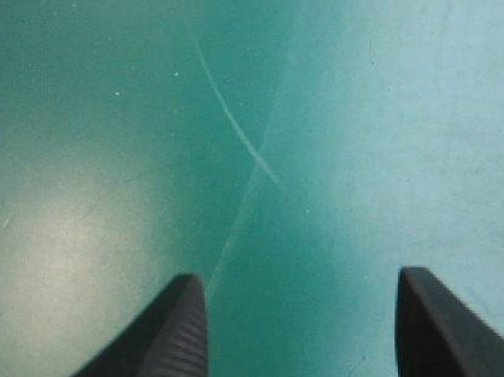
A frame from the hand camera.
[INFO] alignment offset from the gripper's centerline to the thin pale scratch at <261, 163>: Left by 1.6 centimeters, down by 2.7 centimeters.
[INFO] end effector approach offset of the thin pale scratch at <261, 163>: 15.3 centimeters.
